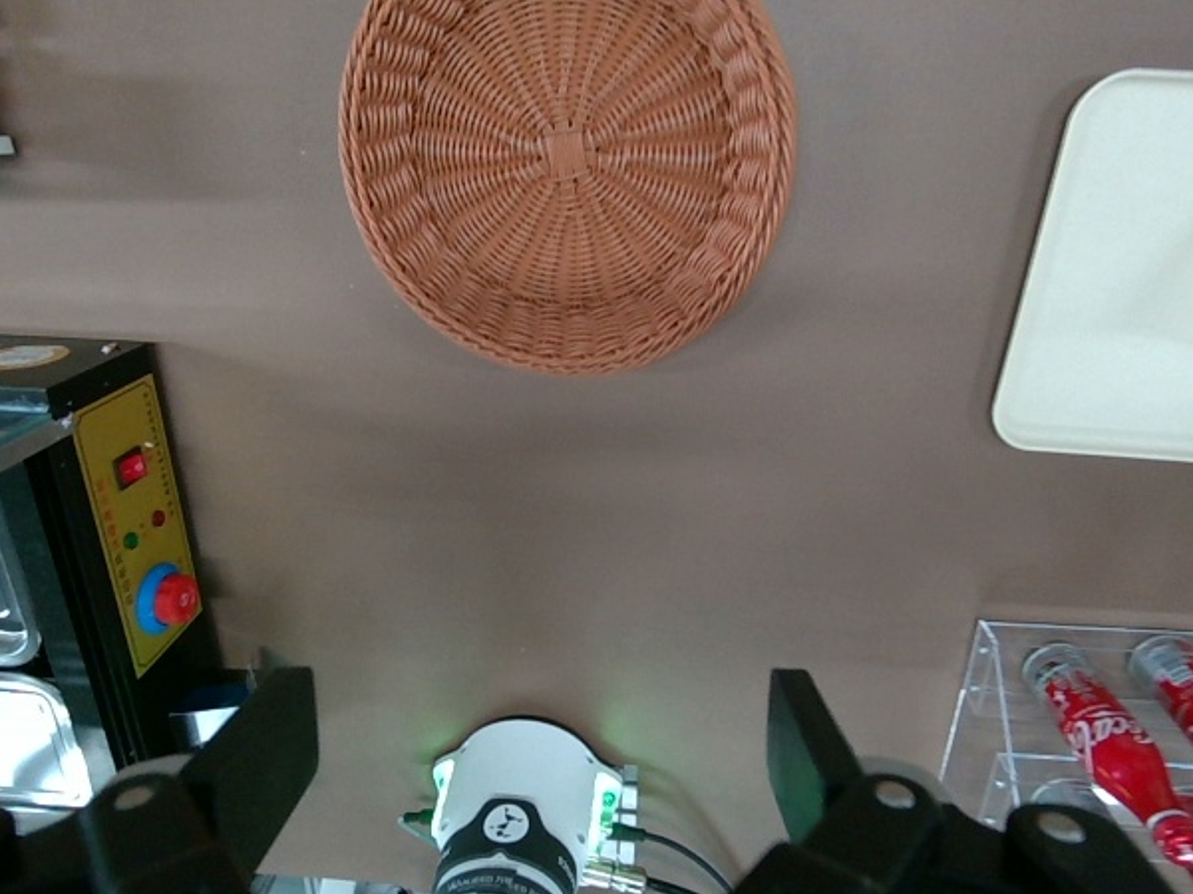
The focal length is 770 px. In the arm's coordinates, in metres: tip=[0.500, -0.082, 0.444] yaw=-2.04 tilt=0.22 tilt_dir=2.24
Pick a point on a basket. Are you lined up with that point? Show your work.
Basket: at (567, 116)
Spot straight below the gripper: (639, 295)
Gap right in the picture ≈ -0.050 m
Gap up in the picture ≈ 0.121 m
Picture right, in the arm's axes = (cos(yaw), sin(yaw)) = (cos(-2.04), sin(-2.04)) = (-0.452, -0.892)
Picture up, in the arm's axes = (-sin(yaw), cos(yaw)) = (0.892, -0.452)
Move = gap right × picture right + gap up × picture up = -0.050 × (-0.452, -0.892) + 0.121 × (0.892, -0.452) = (0.131, -0.010) m
Target = tip + move = (0.500, -0.082) + (0.131, -0.010) = (0.631, -0.092) m
Length of the move = √(0.131² + (-0.010)²) = 0.131 m
Lined up (within 0.02 m)? 0.131 ≥ 0.02, so no
